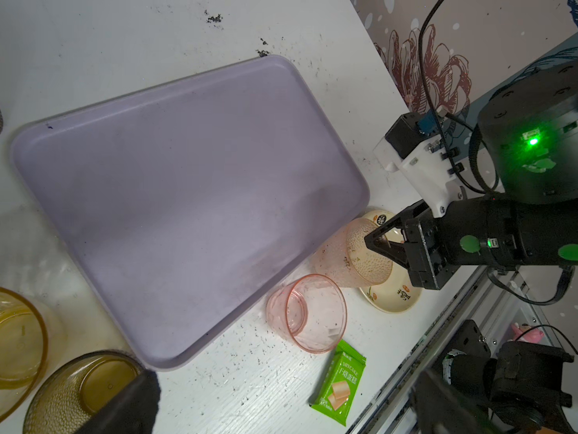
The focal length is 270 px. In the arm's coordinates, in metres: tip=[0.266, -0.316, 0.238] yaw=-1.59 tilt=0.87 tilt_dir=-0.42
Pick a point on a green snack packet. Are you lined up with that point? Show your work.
Green snack packet: at (339, 388)
Spot straight below the gripper: (196, 343)
Offset right in the image ≈ 0.174 m
Offset up in the image ≈ -0.054 m
Image right, in the arm's axes = (cos(yaw), sin(yaw)) = (cos(-1.59), sin(-1.59)) = (-0.019, -1.000)
Image up, in the arm's axes = (-sin(yaw), cos(yaw)) = (1.000, -0.019)
Move = offset right × image right + offset up × image up = 0.174 × (-0.019, -1.000) + (-0.054) × (1.000, -0.019) = (-0.057, -0.173) m
Goal = tip + move = (0.266, -0.316) + (-0.057, -0.173) = (0.209, -0.489) m
Distance to move = √((-0.057)² + (-0.173)²) = 0.182 m
Lined up (within 0.02 m)? 0.182 ≥ 0.02, so no
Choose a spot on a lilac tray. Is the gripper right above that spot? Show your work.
Lilac tray: at (188, 205)
Spot straight below the gripper: (196, 343)
Offset right in the image ≈ -0.024 m
Offset up in the image ≈ 0.145 m
Image right, in the arm's axes = (cos(yaw), sin(yaw)) = (cos(-1.59), sin(-1.59)) = (-0.019, -1.000)
Image up, in the arm's axes = (-sin(yaw), cos(yaw)) = (1.000, -0.019)
Move = offset right × image right + offset up × image up = -0.024 × (-0.019, -1.000) + 0.145 × (1.000, -0.019) = (0.145, 0.021) m
Goal = tip + move = (0.266, -0.316) + (0.145, 0.021) = (0.411, -0.295) m
Distance to move = √(0.145² + 0.021²) = 0.147 m
Lined up (within 0.02 m)? 0.147 ≥ 0.02, so no
